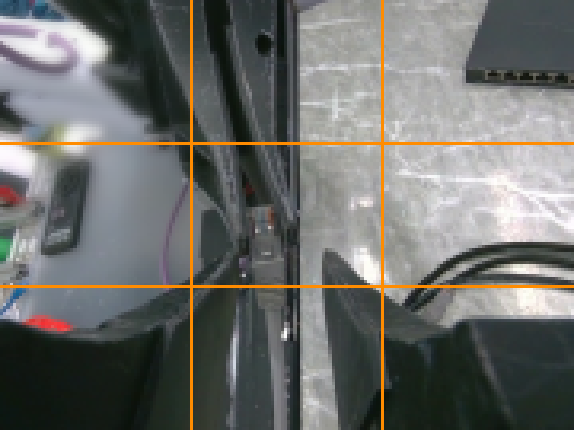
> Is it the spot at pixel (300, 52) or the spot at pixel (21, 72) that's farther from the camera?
The spot at pixel (300, 52)
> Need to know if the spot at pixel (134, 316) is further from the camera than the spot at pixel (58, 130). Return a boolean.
False
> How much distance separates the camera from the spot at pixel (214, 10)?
142 millimeters
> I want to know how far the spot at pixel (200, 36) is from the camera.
139 millimeters
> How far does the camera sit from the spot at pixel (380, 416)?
62 millimeters
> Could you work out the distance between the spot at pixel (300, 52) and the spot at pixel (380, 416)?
536 millimeters
